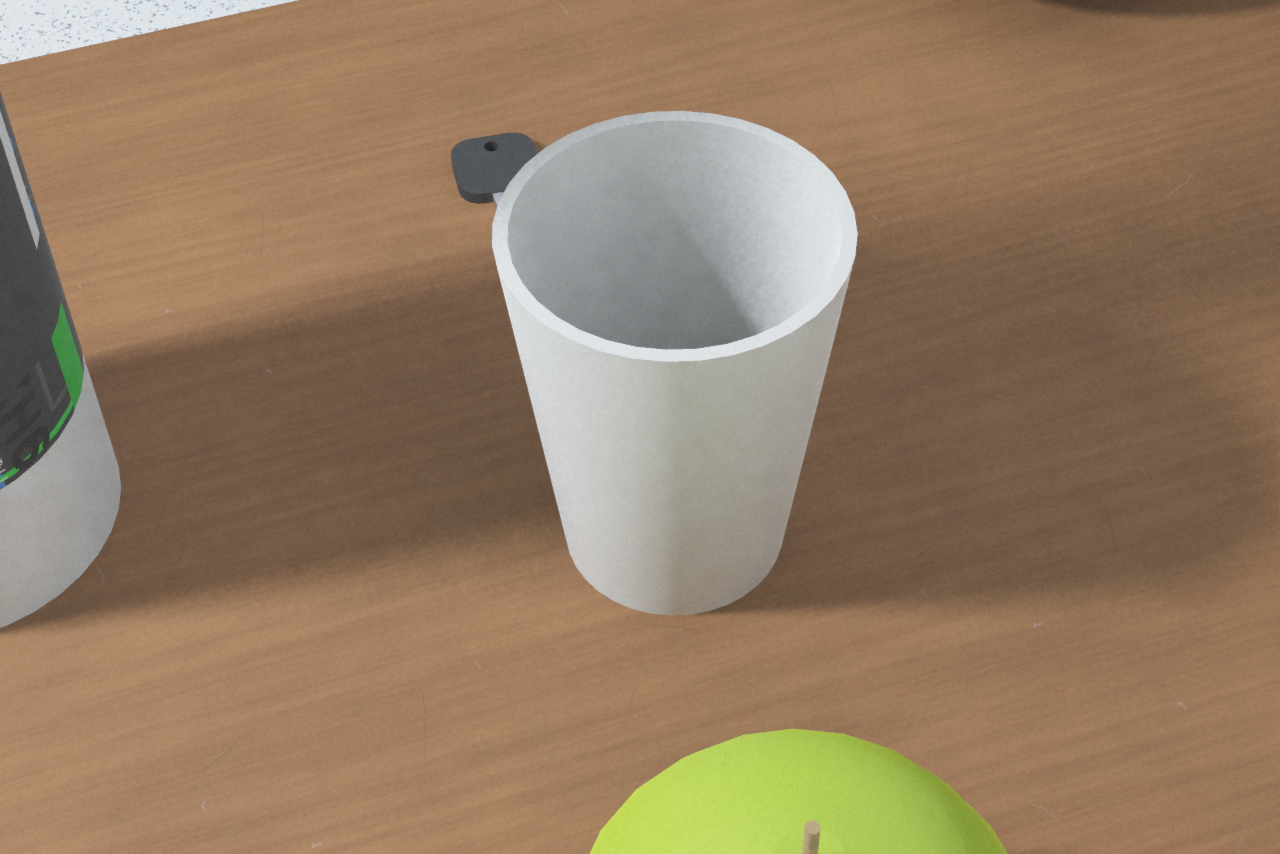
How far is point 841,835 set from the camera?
32.4 centimetres

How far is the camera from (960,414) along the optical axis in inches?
19.11

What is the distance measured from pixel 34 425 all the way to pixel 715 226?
0.486ft

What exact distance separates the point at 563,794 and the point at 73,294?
0.640 ft

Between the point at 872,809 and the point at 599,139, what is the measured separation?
0.507 feet

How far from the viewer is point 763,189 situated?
419 mm

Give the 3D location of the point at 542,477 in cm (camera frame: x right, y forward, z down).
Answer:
(-2.3, 47.4, 1.2)

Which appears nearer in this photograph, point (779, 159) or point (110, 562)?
point (779, 159)

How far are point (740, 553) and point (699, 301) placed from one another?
0.057 metres

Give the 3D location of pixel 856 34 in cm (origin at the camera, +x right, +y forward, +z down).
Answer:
(6.2, 58.2, -11.2)

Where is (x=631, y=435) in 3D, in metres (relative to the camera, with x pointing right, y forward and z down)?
(-0.002, 0.392, 0.002)

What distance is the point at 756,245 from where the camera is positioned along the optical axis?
0.429m

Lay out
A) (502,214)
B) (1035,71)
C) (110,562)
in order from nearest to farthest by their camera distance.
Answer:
1. (502,214)
2. (110,562)
3. (1035,71)

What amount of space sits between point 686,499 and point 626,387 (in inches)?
1.52

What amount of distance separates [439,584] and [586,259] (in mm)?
81

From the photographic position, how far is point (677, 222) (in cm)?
43.3

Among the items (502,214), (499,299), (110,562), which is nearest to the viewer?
(502,214)

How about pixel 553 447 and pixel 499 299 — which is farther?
pixel 499 299

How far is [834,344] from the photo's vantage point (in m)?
0.501

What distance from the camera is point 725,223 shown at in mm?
430

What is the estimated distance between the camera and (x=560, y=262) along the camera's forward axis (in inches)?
16.73

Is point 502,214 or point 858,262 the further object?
point 858,262

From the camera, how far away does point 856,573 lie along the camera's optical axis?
45.4 centimetres
